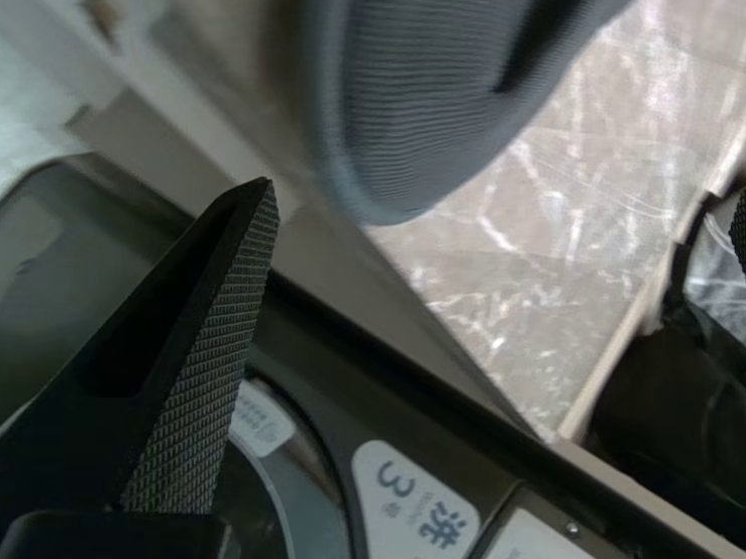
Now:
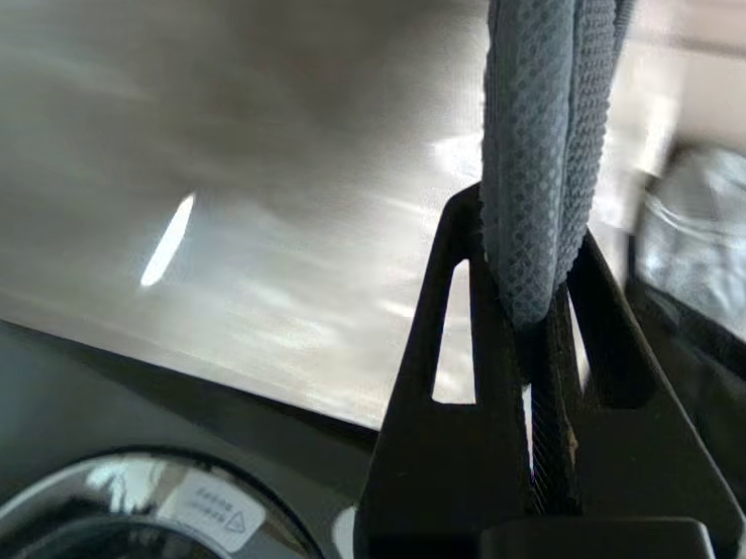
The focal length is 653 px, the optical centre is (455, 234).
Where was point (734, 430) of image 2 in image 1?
[743, 446]
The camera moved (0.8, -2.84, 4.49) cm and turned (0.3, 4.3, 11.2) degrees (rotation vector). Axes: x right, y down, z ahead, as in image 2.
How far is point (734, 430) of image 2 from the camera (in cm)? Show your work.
In image 1: (743, 446)
Lens distortion: small
With the camera's turn undone = (743, 446) rotated by (-0.3, -4.3, -11.2) degrees = (721, 389)
Parallax in y = 389 - 430 = -41 px
Pixels from centre = 389 - 234 = 155 px
Depth = (focal length · move down - pixels from centre · move ahead) / parallax = (653 · (-2.84) - 155 · 4.49) / (-41) = (-1854.52 - 695.95) / (-41) = -2550.47 / (-41) = 62.2 cm
